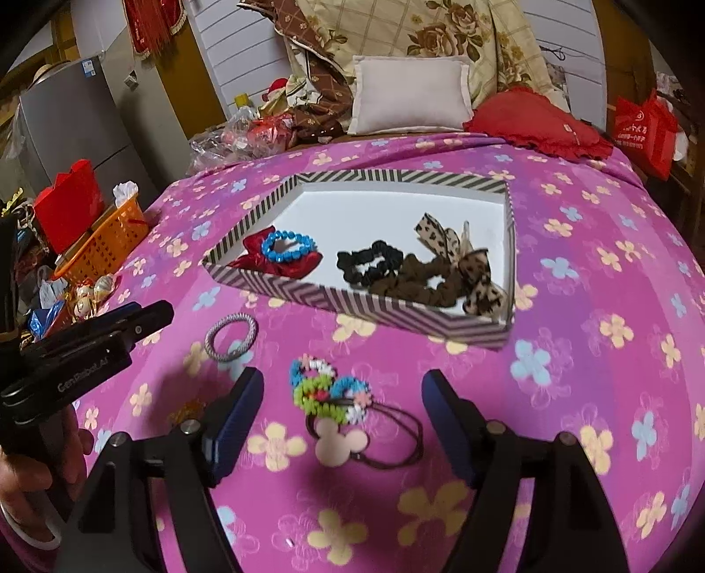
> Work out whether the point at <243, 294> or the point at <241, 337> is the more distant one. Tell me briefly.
Farther: the point at <243, 294>
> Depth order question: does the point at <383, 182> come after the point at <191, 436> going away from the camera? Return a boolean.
true
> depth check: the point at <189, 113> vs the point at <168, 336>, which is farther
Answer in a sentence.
It's the point at <189, 113>.
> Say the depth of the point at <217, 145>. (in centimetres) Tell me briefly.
Looks like 83.1 centimeters.
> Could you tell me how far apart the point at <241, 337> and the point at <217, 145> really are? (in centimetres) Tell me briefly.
Somewhere around 93.6 centimeters.
